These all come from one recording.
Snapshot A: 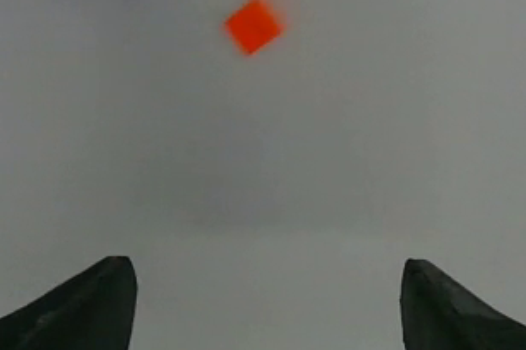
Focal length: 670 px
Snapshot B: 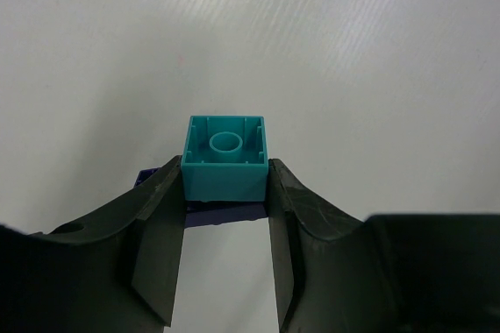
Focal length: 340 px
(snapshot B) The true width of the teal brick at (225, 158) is 3.2 centimetres.
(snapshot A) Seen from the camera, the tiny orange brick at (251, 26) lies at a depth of 24.7 centimetres.
